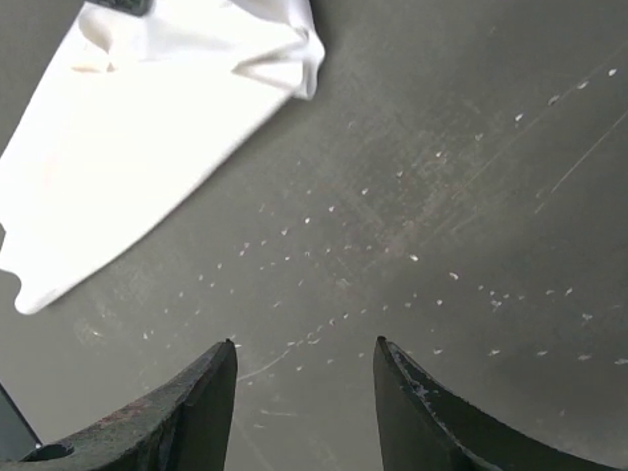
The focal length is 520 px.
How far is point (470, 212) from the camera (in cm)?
17.9
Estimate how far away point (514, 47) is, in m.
0.162
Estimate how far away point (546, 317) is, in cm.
17.5
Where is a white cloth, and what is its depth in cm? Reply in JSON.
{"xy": [141, 105], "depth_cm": 23.3}
